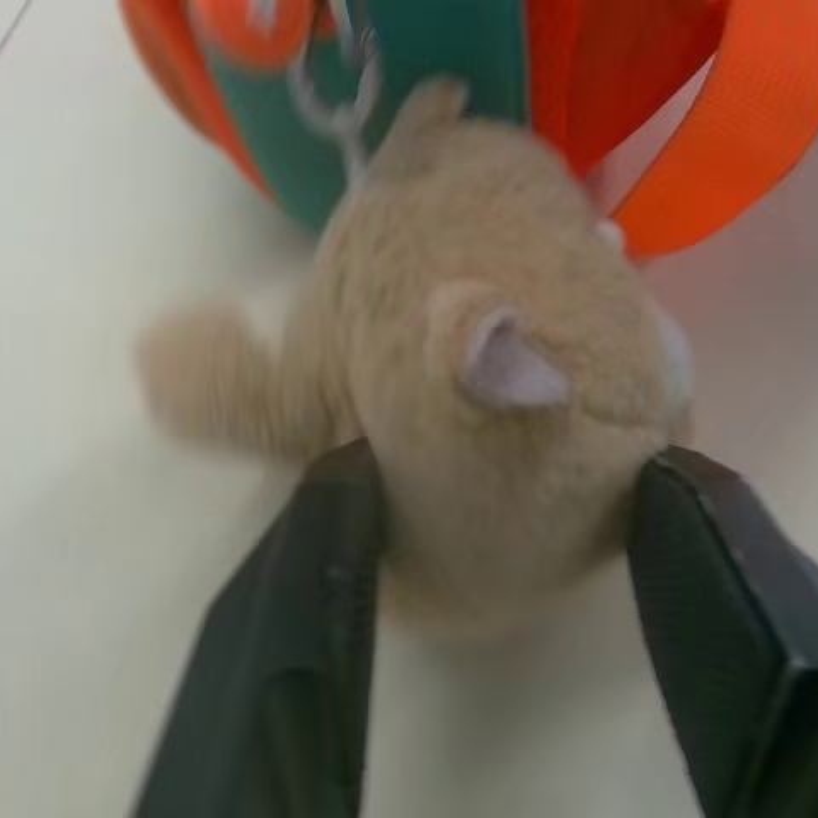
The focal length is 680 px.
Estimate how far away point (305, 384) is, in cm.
10.2
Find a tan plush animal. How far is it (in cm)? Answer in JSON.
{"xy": [478, 333], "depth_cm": 8.0}
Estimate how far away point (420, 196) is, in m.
0.09
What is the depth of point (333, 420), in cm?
9.8
